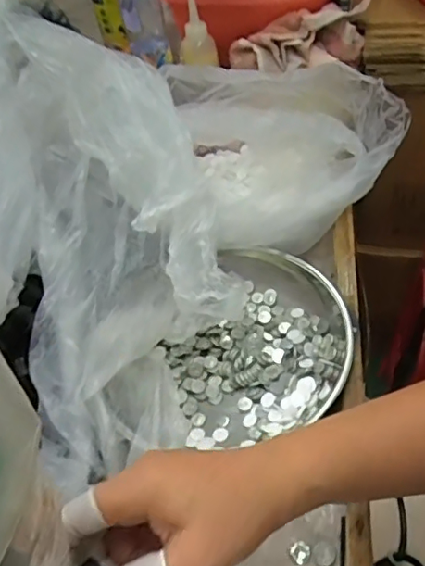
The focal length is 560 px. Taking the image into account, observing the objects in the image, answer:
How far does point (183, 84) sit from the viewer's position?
597 mm

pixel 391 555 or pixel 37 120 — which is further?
pixel 37 120

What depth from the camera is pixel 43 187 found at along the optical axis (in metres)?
0.516

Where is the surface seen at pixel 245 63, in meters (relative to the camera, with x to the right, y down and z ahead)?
(0.048, -0.312, 0.800)

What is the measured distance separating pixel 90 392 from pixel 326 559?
223mm

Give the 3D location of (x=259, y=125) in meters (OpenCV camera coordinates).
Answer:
(0.051, -0.168, 0.598)

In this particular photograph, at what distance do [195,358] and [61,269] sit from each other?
142 mm

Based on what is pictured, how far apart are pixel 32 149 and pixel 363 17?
49.2 cm

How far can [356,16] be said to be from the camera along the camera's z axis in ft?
2.449

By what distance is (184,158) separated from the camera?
514 mm

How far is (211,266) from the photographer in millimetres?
504

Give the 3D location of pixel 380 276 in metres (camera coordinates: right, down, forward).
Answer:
(0.308, -0.012, 1.007)

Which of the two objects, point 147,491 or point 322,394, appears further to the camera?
point 322,394

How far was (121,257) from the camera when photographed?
0.524 metres

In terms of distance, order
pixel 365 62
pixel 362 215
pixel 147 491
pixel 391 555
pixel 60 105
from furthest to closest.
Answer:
pixel 362 215, pixel 365 62, pixel 60 105, pixel 391 555, pixel 147 491

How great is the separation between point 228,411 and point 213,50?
1.773ft

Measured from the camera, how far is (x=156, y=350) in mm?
529

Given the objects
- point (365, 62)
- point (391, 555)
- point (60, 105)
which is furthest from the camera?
point (365, 62)

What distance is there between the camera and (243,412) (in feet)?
1.619

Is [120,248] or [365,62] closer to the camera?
[120,248]

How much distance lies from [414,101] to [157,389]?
0.565 m

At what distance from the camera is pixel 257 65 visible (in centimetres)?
77.6

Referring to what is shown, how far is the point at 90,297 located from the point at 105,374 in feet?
0.217
